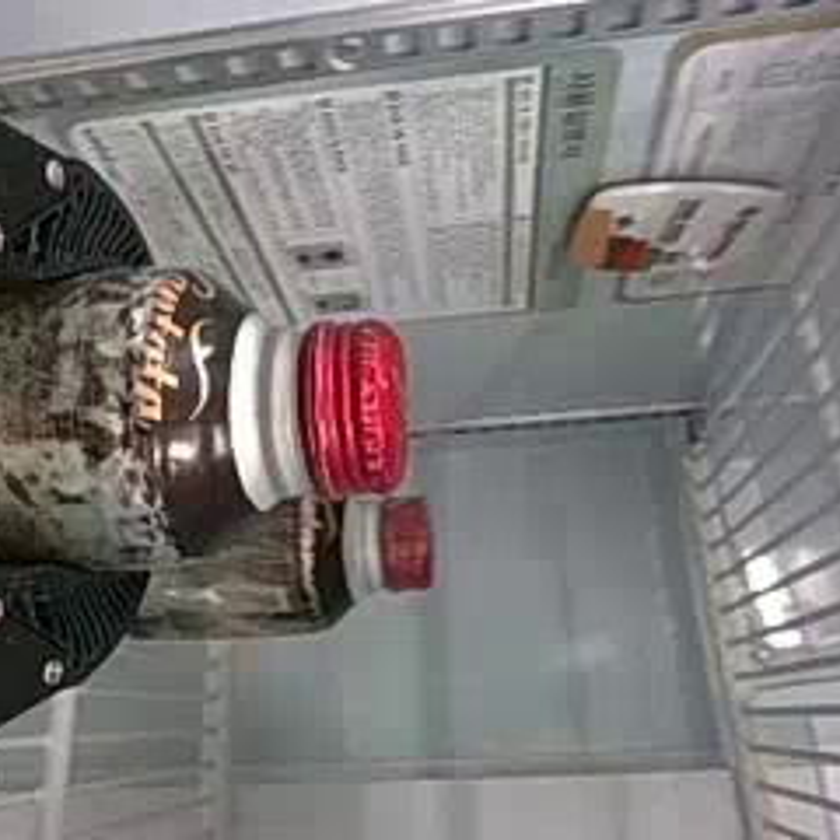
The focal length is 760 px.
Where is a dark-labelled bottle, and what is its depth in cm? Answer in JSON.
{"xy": [68, 425], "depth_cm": 13.2}
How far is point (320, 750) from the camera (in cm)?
42.6
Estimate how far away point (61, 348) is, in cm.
13.5
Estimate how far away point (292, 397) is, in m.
0.14
